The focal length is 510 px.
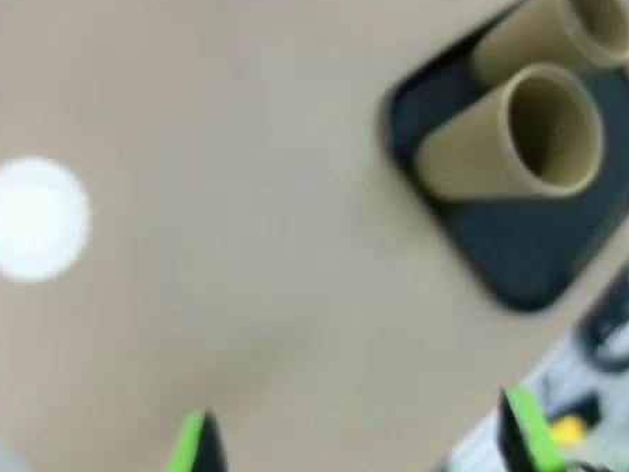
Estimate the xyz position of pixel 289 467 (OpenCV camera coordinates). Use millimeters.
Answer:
(-22, 207, 425)

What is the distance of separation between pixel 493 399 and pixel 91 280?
388mm

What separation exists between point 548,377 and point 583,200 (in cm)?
28.3

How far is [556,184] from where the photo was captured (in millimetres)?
342

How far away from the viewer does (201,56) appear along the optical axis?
16.13 inches

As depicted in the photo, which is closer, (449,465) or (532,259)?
(532,259)

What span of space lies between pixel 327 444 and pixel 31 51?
1.423 feet

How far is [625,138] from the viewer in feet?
1.691

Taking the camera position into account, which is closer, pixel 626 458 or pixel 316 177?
pixel 316 177

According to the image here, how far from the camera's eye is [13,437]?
372 mm

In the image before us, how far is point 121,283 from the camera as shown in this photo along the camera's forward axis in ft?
1.294

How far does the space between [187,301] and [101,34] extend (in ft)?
0.787

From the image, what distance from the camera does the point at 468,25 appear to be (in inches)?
18.56

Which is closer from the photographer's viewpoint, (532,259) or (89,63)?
(89,63)

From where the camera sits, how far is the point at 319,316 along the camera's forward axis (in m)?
0.431

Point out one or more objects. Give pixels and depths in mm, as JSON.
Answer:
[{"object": "desk", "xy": [221, 89], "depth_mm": 413}]

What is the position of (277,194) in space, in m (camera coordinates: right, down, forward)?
(-0.031, -0.034, 0.424)

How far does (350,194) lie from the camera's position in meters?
0.439
